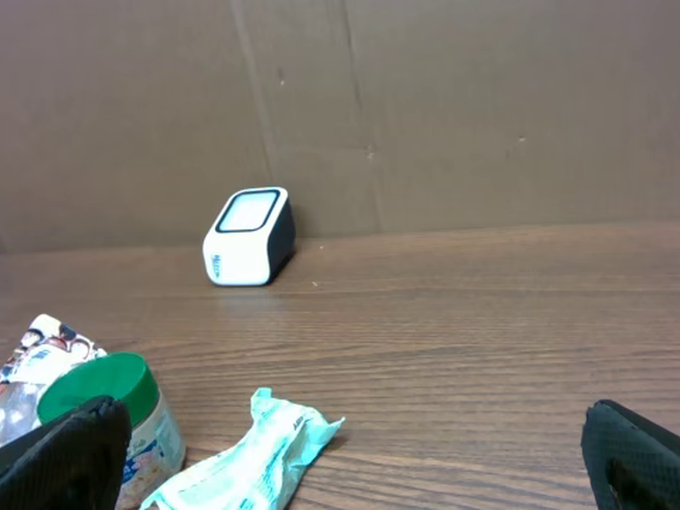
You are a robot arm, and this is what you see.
Suppose a pointer is wrongly resting on the green packet seen at (245, 479) instead of the small jar seen at (116, 376). To fix it, should it slide right or left in the picture? -> Left.
If the image were rotated 180 degrees, which side of the green packet seen at (245, 479) would the small jar seen at (116, 376) be on, left or right? -> Right.
In pixel coordinates with the origin at the top-left and y increasing downward, which has the smaller y value: the small jar seen at (116, 376) or the green packet seen at (245, 479)? -> The small jar.
